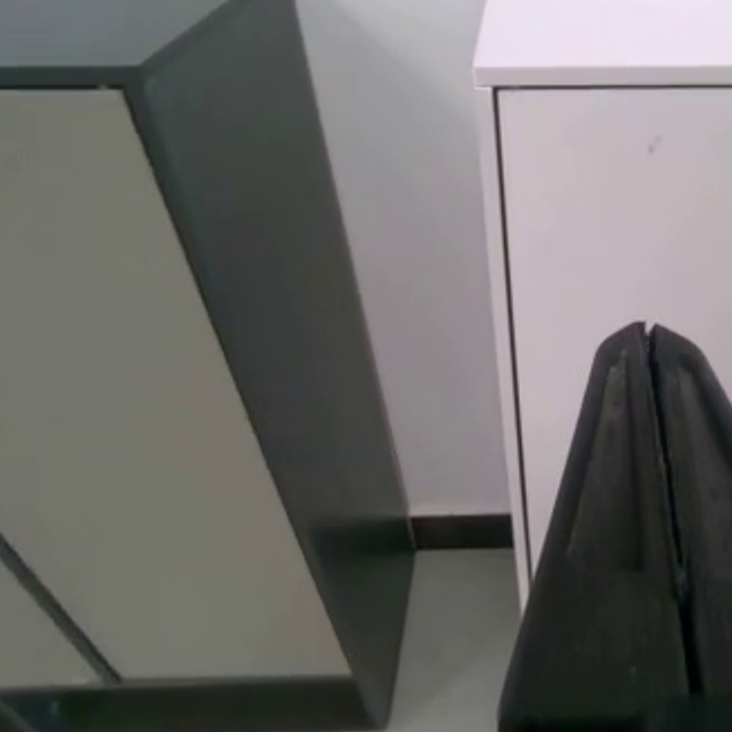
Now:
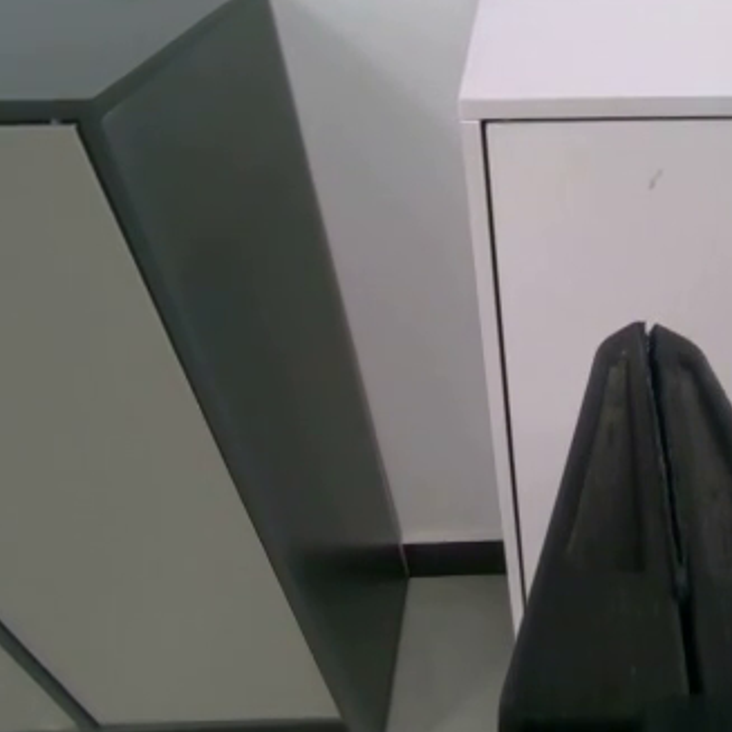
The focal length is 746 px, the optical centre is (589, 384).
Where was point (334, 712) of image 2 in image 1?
[346, 670]
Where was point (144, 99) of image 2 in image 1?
[182, 72]
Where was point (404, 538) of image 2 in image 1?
[411, 511]
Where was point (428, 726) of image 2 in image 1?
[434, 690]
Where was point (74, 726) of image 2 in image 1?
[99, 679]
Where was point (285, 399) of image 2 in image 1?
[303, 365]
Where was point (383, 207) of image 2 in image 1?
[396, 186]
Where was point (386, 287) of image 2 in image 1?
[397, 264]
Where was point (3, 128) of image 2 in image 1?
[57, 95]
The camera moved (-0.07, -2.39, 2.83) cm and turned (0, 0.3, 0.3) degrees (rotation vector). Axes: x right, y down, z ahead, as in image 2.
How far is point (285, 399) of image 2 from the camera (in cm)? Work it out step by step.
Match in image 1: (303, 365)
Lens distortion: small
With the camera's turn undone = (303, 365) rotated by (0, -0.3, -0.3) degrees = (298, 366)
Disparity in y = 366 - 399 = -33 px
Pixels from centre = 366 - 384 = -18 px
Depth = (focal length * move down - pixels from centre * move ahead) / disparity = (746 * (-2.39) - (-18) * 2.83) / (-33) = (-1782.94 - (-50.94)) / (-33) = -1732 / (-33) = 52.5 cm
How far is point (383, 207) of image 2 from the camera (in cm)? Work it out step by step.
Match in image 1: (396, 186)
Lens distortion: small
With the camera's turn undone = (396, 186) rotated by (0, -0.3, -0.3) degrees = (391, 187)
Disparity in y = 187 - 207 = -20 px
Pixels from centre = 187 - 384 = -197 px
Depth = (focal length * move down - pixels from centre * move ahead) / disparity = (746 * (-2.39) - (-197) * 2.83) / (-20) = (-1782.94 - (-557.51)) / (-20) = -1225.43 / (-20) = 61.3 cm
